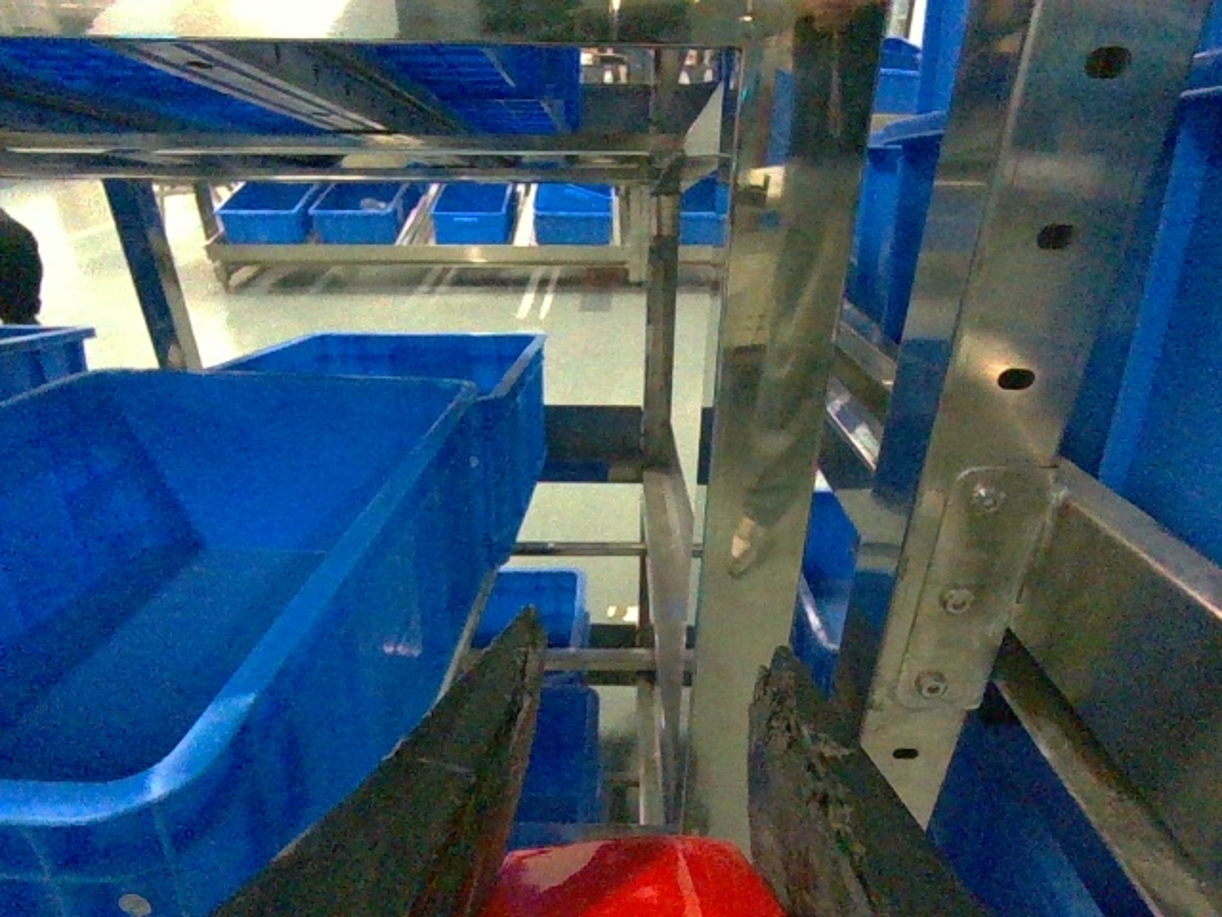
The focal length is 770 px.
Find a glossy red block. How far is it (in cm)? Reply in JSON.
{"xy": [631, 881], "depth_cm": 7.8}
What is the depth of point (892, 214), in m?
0.638
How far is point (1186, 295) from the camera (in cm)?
25.8
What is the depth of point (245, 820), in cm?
25.9
